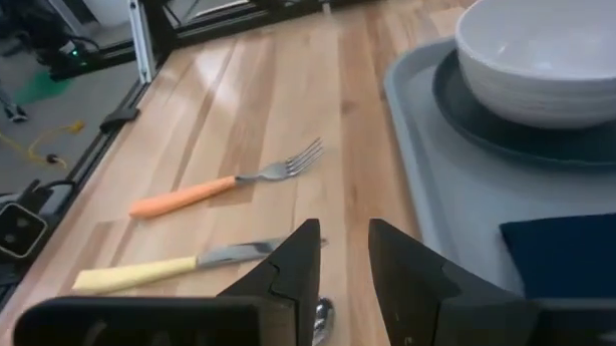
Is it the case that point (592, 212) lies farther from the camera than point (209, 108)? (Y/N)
N
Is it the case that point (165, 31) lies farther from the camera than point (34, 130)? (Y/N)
N
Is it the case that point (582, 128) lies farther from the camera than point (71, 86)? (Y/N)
N
